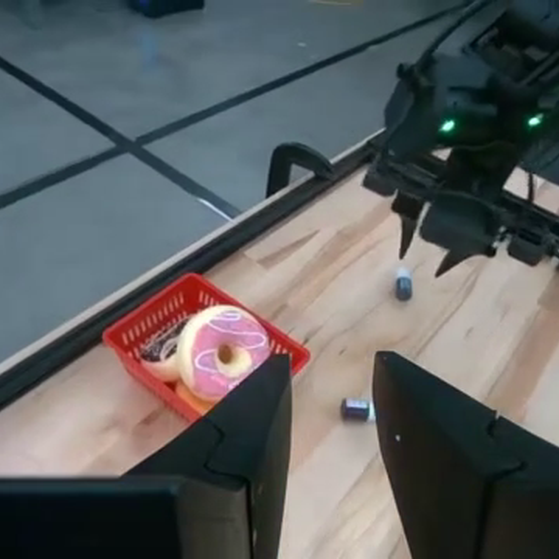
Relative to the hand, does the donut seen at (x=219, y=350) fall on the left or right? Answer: left
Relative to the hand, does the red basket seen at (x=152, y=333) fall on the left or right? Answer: left
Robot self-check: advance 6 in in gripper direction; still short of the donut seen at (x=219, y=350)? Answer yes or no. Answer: Yes.
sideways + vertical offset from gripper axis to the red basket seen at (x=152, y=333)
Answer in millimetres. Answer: left: 144, down: 152
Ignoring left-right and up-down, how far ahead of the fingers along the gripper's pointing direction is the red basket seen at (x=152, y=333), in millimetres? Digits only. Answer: 338
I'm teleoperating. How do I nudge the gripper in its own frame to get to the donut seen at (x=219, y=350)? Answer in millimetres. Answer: left: 72, down: 141, forward: 282
